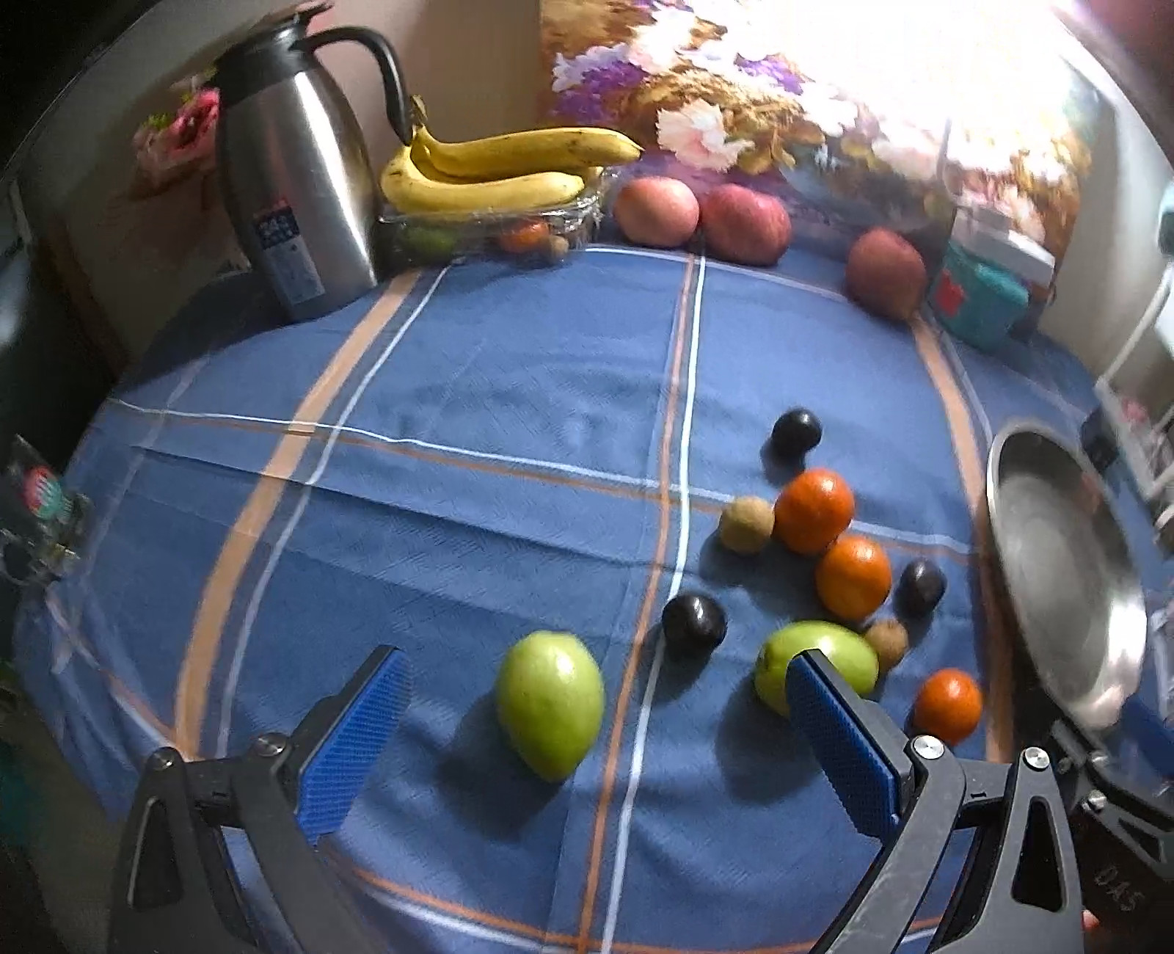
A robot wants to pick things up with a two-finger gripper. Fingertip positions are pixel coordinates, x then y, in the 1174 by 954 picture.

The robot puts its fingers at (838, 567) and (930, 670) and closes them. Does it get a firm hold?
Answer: No

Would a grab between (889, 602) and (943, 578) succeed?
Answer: Yes

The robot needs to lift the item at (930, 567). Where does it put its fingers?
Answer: [[894, 548], [936, 632]]

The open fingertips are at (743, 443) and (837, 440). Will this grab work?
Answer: Yes

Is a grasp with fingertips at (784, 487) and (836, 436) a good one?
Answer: No

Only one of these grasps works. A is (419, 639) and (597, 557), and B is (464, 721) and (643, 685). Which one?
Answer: B

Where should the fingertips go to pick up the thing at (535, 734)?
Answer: [[478, 727], [632, 690]]

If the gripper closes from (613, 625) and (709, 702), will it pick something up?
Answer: No

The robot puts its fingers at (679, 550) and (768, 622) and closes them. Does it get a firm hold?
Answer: No

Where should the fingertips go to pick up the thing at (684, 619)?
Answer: [[643, 590], [737, 665]]

